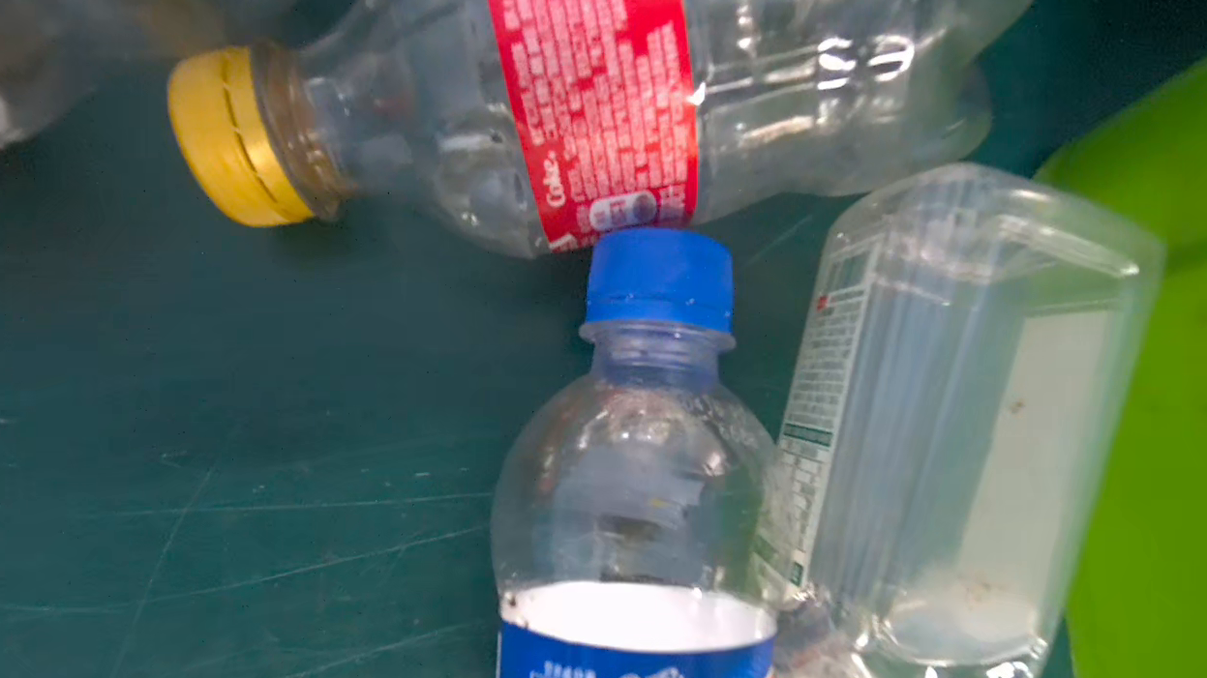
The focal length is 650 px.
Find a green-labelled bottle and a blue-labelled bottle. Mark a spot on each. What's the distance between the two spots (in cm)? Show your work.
Green-labelled bottle: pixel (934, 462), depth ≈ 12.4 cm
Blue-labelled bottle: pixel (631, 622), depth ≈ 11.3 cm
Gap in the image plane ≈ 6.2 cm
Depth gap = 12.4 − 11.3 = 1.1 cm
Straight-line distance = √(gap in the image plane² + depth gap²) = √(6.2² + 1.1²) = 6.3 cm
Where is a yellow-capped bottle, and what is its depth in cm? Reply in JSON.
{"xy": [612, 48], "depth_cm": 10.7}
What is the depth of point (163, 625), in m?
0.145
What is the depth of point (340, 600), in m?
0.153
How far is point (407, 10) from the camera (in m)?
0.110
